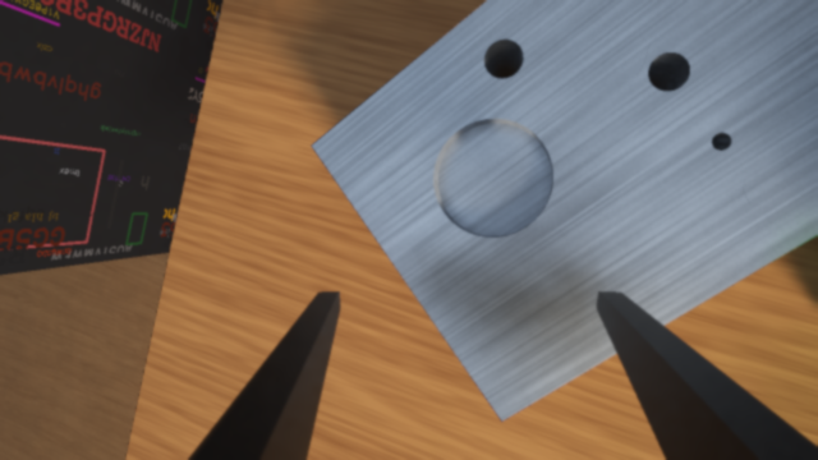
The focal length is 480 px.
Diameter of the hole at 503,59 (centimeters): 1.2
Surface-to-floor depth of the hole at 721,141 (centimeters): 0.9
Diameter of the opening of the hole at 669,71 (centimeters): 1.1
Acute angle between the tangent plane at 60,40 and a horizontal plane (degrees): 90
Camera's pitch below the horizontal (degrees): 76
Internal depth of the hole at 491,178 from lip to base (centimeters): 0.9
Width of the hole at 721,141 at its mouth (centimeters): 0.5
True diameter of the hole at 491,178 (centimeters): 3.7
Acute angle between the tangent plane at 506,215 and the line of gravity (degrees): 90
